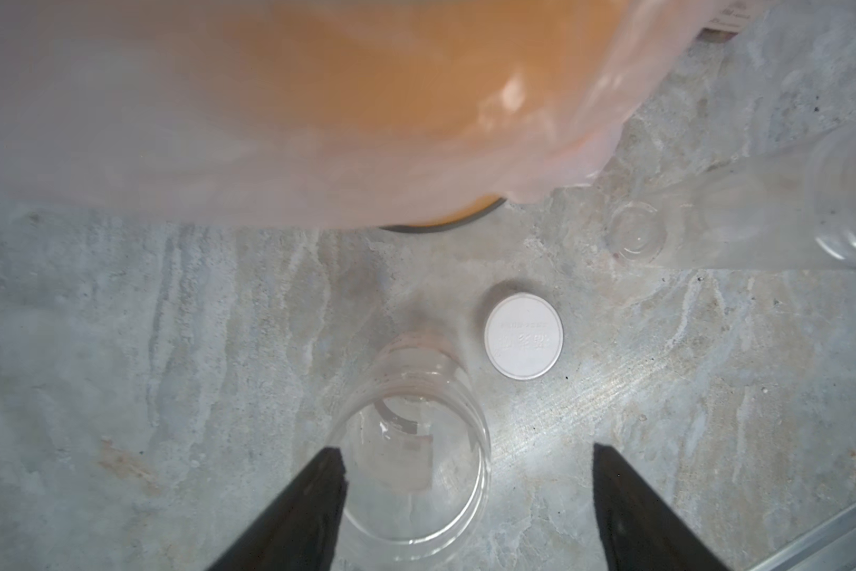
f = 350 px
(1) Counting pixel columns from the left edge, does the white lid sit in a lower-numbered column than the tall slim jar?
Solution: yes
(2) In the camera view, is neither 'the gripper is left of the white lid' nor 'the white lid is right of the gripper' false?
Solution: yes
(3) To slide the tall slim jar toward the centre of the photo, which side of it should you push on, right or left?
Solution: right
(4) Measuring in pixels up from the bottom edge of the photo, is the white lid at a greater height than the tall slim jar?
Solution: no
